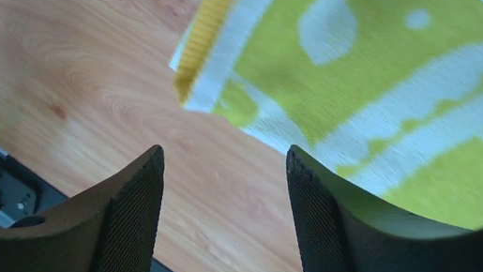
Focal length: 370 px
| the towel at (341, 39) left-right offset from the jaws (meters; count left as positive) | -0.059 |
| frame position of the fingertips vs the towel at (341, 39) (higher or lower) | lower |
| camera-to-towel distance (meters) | 0.186 |
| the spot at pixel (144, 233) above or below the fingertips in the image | below |
